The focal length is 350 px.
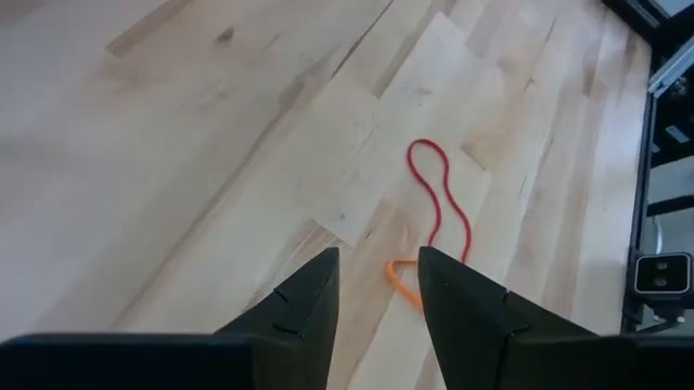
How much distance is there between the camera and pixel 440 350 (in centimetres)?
8.8

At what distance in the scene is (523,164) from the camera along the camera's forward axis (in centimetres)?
35.6

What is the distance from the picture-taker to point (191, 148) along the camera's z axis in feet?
0.78

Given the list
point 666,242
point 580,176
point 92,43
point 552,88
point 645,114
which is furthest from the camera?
point 666,242

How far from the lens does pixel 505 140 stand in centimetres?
35.8

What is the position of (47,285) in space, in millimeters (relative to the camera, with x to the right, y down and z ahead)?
(-163, 47, 187)

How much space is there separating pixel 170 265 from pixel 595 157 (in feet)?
1.48

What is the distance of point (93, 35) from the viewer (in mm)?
235

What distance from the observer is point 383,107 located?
1.017 ft

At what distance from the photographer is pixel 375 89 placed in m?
0.31

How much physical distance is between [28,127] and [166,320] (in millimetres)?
140

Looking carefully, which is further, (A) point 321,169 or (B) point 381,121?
(B) point 381,121

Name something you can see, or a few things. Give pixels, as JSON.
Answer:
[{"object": "red rubber band", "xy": [439, 200]}]

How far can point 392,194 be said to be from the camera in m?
0.29

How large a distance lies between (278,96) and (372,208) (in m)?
0.11

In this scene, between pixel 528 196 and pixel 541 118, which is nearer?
pixel 528 196

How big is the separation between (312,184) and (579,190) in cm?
30.0

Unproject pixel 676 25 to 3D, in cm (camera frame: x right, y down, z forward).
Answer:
(49.3, -26.2, 52.8)
